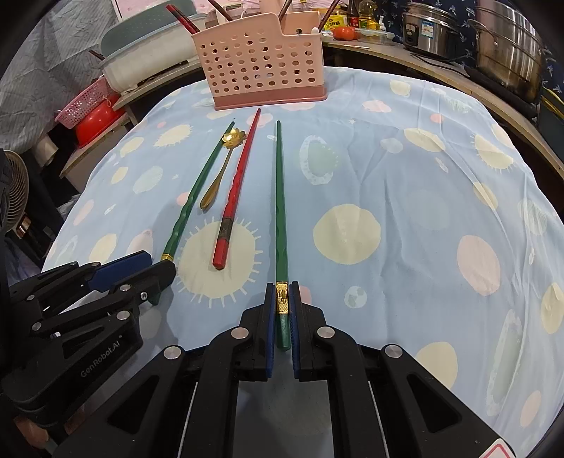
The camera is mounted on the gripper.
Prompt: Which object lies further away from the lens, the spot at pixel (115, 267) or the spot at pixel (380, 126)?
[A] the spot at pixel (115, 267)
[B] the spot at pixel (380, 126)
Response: B

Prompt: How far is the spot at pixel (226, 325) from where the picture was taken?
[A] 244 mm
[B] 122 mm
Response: B

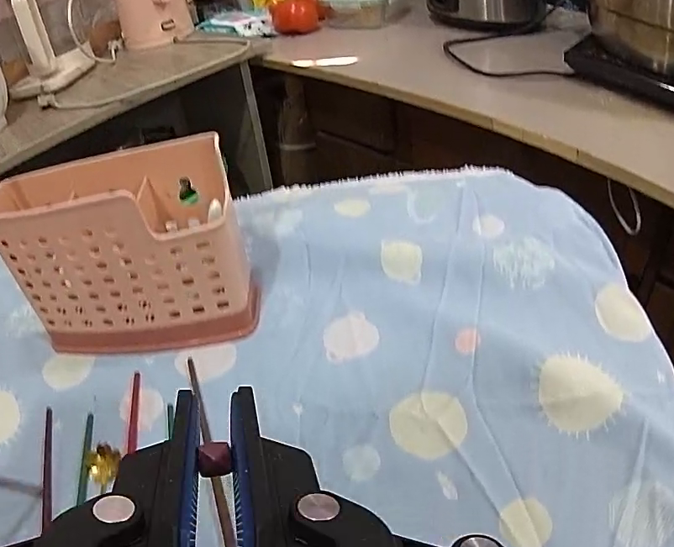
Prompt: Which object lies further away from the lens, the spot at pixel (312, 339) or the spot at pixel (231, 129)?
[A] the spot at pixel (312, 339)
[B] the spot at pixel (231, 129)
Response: B

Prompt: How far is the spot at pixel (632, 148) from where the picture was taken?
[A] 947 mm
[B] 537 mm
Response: B

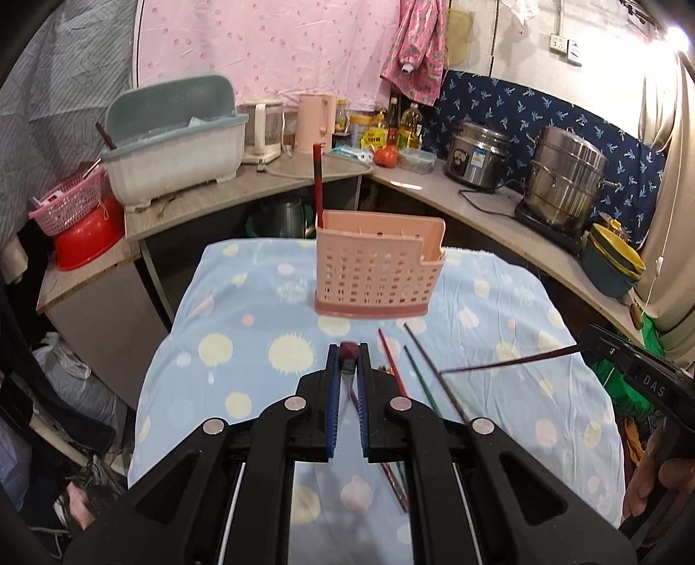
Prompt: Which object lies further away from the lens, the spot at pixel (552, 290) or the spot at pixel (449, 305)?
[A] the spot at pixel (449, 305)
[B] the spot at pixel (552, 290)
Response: B

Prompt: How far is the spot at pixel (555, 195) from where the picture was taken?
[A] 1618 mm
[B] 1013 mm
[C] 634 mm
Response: C

